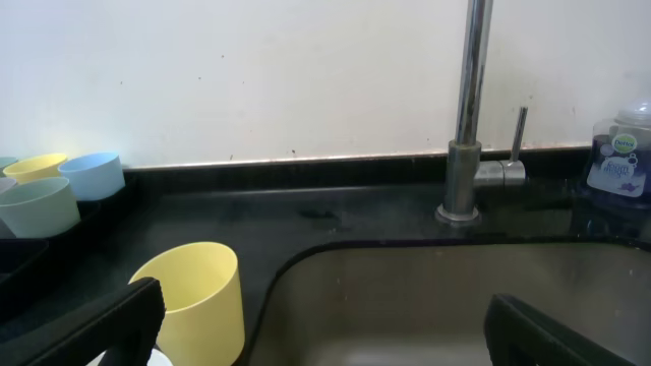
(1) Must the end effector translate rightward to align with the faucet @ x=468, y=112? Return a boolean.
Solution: true
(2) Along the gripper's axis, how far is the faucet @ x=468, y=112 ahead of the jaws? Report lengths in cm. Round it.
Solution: 30 centimetres
